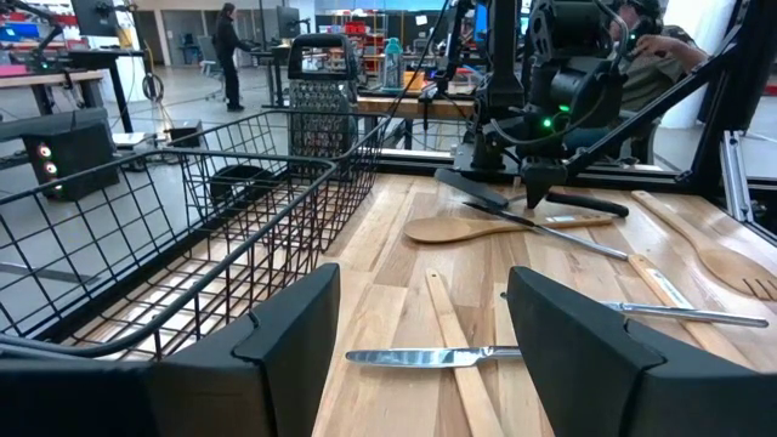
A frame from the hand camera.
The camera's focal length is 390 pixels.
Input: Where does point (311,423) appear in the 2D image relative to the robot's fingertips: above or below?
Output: In the 2D image, point (311,423) is below the robot's fingertips.
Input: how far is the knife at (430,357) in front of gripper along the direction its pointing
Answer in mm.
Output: About 161 mm, forward only.
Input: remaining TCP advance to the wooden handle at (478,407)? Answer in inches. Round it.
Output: Roughly 5 in.
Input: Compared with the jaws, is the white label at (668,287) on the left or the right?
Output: Easy: right.
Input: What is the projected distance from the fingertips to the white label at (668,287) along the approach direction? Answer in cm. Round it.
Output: Roughly 27 cm ahead of the tips.
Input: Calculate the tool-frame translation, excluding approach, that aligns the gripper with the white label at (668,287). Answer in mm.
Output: To line the gripper up with the white label at (668,287) in its own frame, it should move 280 mm to the right and 147 mm down.
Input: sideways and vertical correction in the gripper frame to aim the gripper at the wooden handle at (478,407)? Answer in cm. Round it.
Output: It's 5 cm to the right and 16 cm down in the gripper's frame.
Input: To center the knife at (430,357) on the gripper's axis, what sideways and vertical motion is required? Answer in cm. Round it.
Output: To line the gripper up with the knife at (430,357) in its own frame, it should move 2 cm to the right and 15 cm down.
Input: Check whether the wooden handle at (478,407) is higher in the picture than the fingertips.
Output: No.
